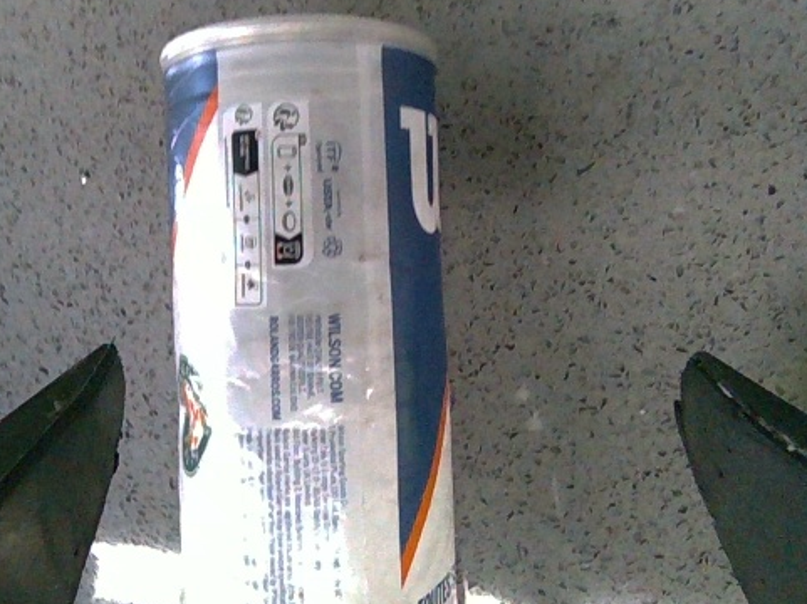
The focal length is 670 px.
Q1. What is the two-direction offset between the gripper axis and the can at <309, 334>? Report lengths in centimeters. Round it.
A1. 1 centimeter left, 3 centimeters down

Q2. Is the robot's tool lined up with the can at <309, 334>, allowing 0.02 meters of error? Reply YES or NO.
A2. NO

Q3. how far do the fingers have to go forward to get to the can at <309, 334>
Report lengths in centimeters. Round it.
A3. 4 centimeters

